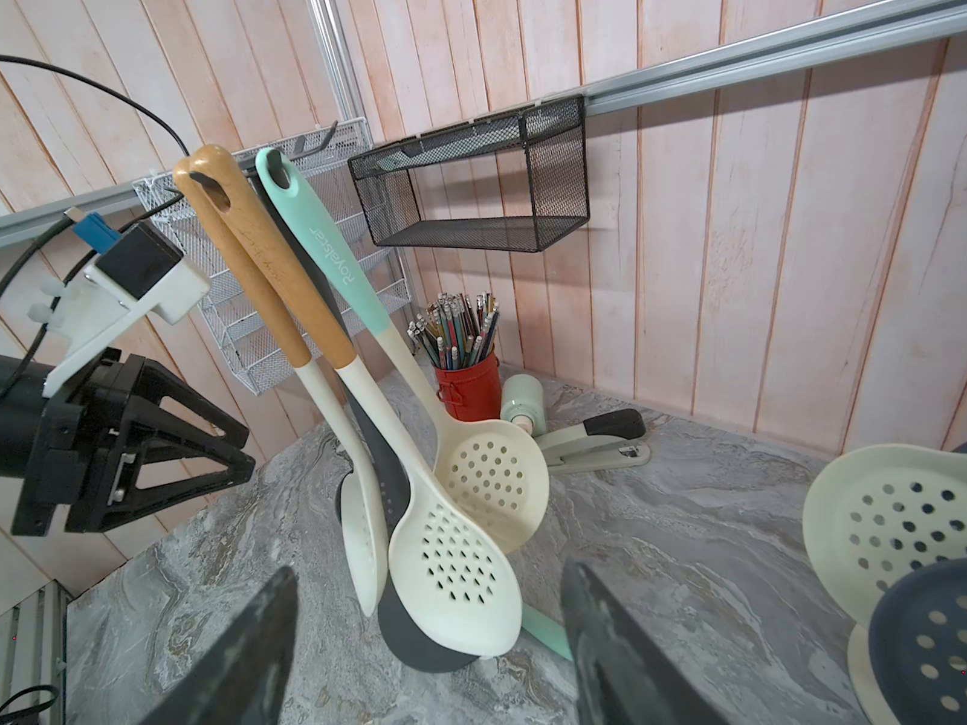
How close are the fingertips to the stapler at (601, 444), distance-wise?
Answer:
The separation between the fingertips and the stapler at (601, 444) measures 44.8 centimeters.
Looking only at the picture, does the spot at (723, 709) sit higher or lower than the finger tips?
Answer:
In the picture, the spot at (723, 709) appears lower than the finger tips.
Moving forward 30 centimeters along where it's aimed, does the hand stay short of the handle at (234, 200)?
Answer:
No
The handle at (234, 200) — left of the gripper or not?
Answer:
Yes
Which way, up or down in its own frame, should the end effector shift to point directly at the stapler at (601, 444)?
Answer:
In gripper coordinates, pointing straight at the stapler at (601, 444) requires the gripper to move down.
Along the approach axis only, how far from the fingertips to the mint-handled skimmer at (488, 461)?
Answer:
Projected onto the approach axis, the distance from the fingertips to the mint-handled skimmer at (488, 461) comes to 18.2 centimeters.
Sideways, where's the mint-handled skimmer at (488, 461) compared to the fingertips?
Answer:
Lining my fingers up with the mint-handled skimmer at (488, 461) takes a sideways move of 3.8 centimeters right.
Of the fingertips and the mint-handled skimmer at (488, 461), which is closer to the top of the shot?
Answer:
The mint-handled skimmer at (488, 461) is nearer the top of the shot than the fingertips.
